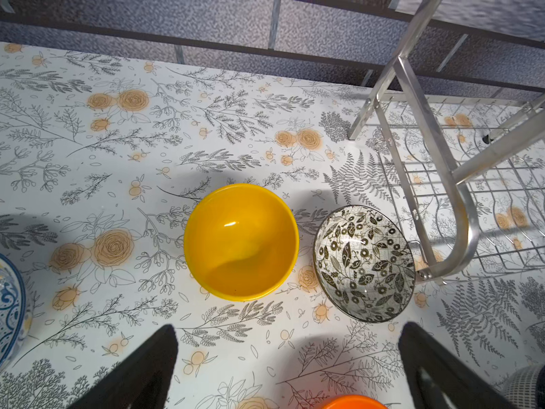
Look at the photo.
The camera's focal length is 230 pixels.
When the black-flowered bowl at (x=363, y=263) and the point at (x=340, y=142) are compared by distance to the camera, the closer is the black-flowered bowl at (x=363, y=263).
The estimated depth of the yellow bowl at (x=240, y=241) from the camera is 11 inches.
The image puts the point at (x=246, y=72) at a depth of 17 inches.
